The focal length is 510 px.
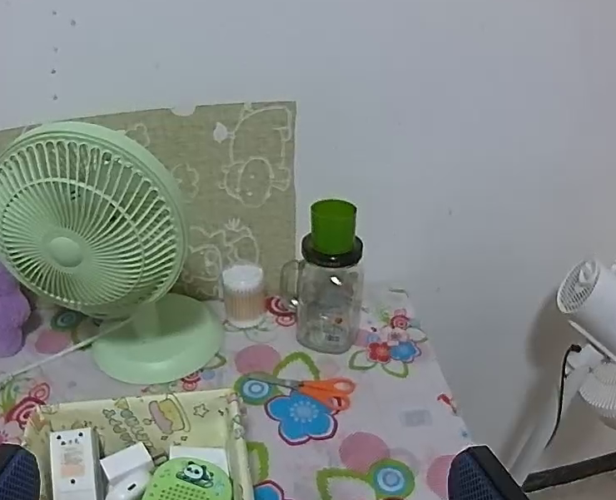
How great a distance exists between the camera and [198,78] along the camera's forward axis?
1.984 ft

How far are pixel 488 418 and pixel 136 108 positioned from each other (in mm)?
893

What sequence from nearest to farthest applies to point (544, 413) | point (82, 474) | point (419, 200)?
point (82, 474), point (419, 200), point (544, 413)

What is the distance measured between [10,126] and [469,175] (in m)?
0.642

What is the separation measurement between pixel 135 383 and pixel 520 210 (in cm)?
62.3

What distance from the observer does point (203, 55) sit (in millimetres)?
591

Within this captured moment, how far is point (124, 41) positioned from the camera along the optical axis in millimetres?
564

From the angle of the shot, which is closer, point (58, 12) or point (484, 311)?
point (58, 12)

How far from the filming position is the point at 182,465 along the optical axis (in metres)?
0.415

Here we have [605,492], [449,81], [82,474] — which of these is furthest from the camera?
[605,492]

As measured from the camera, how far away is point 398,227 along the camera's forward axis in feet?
2.465

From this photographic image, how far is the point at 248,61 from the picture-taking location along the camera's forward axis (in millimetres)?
605

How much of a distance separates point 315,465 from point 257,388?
13.2cm

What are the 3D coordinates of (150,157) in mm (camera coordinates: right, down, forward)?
(-139, -85, 438)

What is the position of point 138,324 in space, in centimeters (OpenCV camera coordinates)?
(-21.5, 9.4, 62.4)

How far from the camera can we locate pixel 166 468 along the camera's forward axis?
0.409m

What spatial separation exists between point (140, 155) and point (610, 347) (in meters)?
0.707

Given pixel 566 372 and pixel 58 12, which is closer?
pixel 58 12

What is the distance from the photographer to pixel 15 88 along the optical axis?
56.1 cm

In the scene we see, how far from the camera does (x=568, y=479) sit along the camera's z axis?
4.073ft

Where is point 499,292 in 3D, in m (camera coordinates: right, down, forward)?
(0.331, 0.066, 0.838)

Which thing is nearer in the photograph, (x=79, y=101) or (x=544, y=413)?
(x=79, y=101)

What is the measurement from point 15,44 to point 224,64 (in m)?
0.270
